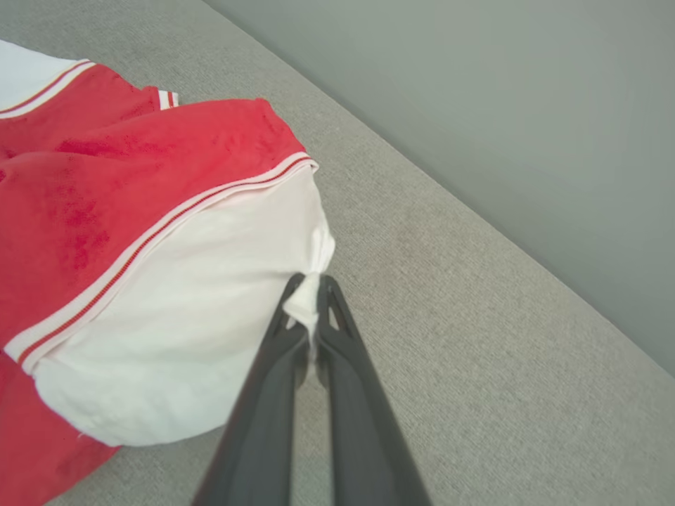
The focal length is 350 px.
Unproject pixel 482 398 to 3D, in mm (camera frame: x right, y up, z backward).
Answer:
(95, -96, -239)

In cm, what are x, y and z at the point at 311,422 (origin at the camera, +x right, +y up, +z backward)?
(-1.5, -9.7, -19.6)

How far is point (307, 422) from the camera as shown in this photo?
194 mm

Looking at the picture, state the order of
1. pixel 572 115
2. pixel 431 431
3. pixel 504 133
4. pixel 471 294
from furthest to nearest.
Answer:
pixel 504 133 → pixel 572 115 → pixel 471 294 → pixel 431 431

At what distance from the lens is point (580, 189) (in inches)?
14.81

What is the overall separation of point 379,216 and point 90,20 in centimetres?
30.3

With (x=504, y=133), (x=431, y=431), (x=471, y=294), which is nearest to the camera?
(x=431, y=431)

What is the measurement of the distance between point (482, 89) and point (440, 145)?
3.06 inches

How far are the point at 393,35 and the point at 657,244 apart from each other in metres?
0.339

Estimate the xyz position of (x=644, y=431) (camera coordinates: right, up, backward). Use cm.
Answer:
(22.3, -13.0, -26.8)

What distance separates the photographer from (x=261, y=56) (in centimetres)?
30.7

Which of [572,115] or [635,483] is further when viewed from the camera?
[572,115]

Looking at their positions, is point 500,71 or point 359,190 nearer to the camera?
point 359,190

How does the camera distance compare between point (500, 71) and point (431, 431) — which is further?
point (500, 71)

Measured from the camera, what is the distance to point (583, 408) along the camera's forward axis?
258 millimetres

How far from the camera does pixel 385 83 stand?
0.424 metres

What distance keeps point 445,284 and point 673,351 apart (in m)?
0.345

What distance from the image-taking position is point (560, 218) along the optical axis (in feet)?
1.342

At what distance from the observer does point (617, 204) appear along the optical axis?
1.185 feet

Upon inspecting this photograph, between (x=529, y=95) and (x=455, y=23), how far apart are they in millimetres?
100

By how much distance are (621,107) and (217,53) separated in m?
0.348

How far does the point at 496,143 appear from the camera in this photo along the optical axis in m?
0.401

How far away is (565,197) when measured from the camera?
1.284ft
